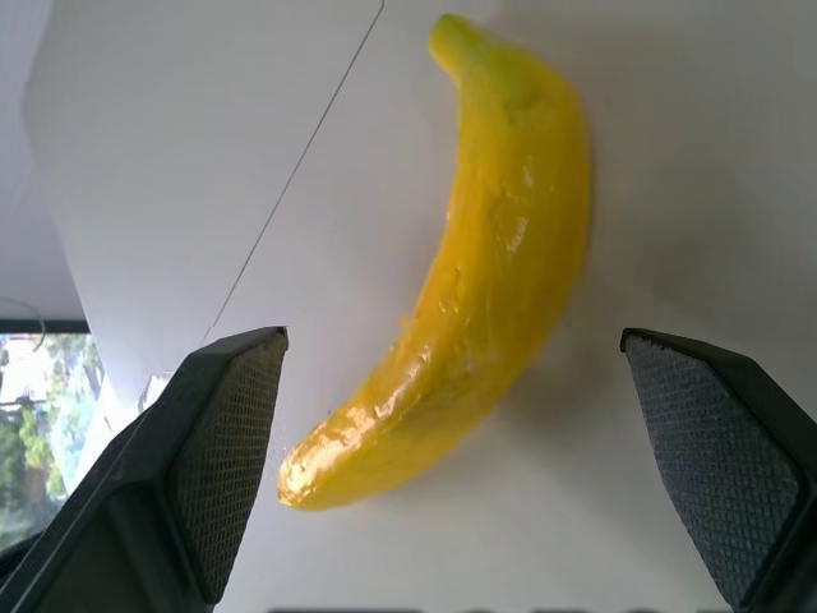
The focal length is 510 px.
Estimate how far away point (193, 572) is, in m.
0.063
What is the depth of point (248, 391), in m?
0.080
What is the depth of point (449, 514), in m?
0.140
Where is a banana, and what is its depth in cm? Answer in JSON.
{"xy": [460, 281], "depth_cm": 10.5}
